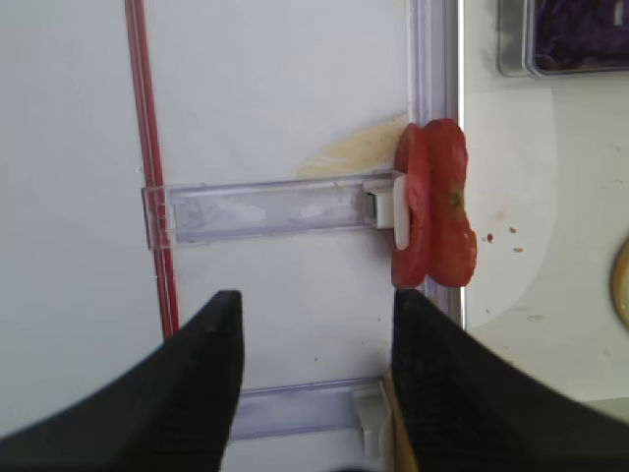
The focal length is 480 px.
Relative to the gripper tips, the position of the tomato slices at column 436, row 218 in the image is higher.
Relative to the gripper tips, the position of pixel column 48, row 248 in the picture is higher.
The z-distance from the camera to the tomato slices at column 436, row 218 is 255 mm.
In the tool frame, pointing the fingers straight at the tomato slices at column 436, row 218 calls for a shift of 65 mm right and 25 mm down.
